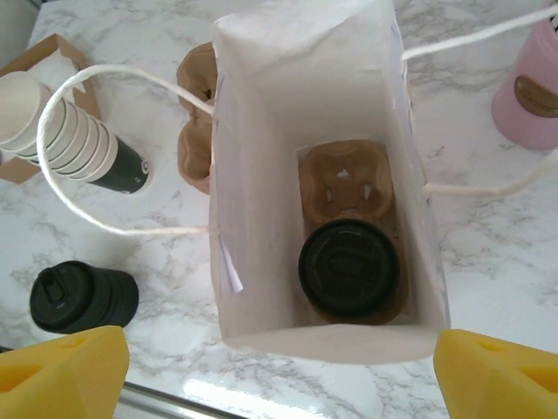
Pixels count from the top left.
[request] closer to camera: the tabletop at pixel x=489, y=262 or the cardboard carrier? Answer in JSON.
[reply] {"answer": "tabletop"}
[request] What's the minimum gripper opening that fits around the takeout coffee? (Unit: centimeters) Answer in JSON.
[reply] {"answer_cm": 8.6}
[request] Quick one: depth of the paper bag? (Unit: centimeters) Answer in JSON.
[reply] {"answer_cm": 30.8}
